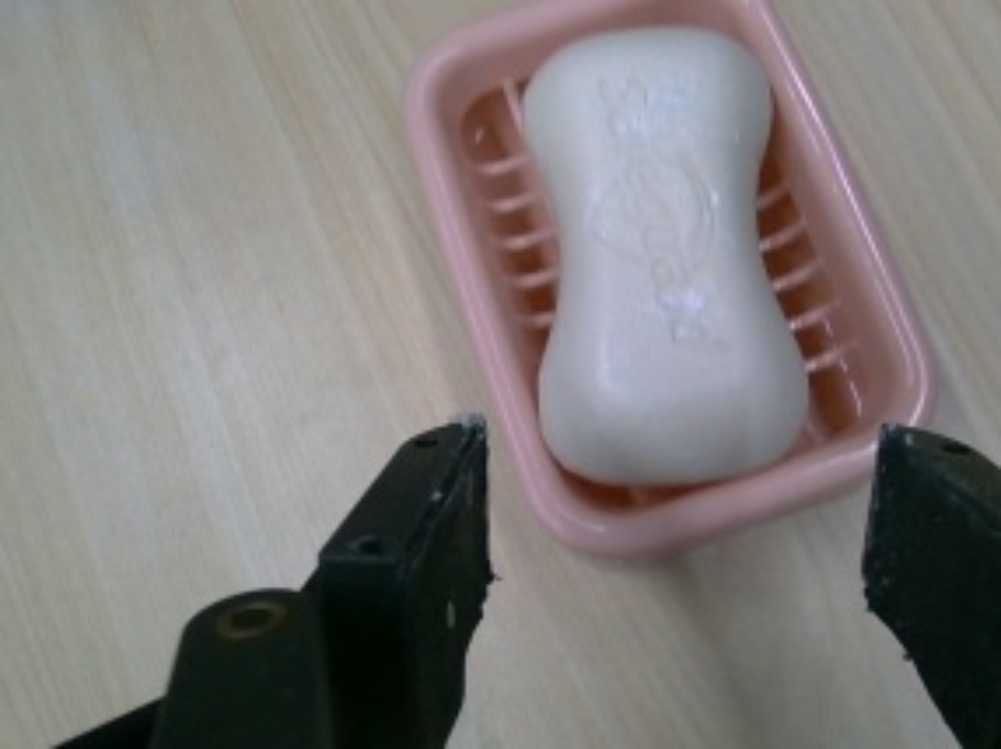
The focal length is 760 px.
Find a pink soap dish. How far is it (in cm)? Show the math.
Pixel: (834, 278)
Edges: (470, 324), (856, 187)
Apparent span = sqrt((856 - 470)**2 + (324 - 187)**2) = 410 px
Actual span ~ 8.4 cm
Depth = focal length * actual span / apparent span = 760 * 8.4 / 410 = 15.6 cm
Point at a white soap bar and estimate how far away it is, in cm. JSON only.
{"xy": [670, 376], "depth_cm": 13.3}
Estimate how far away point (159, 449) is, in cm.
18.6
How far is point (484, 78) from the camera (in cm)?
16.8
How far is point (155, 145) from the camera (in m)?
0.203
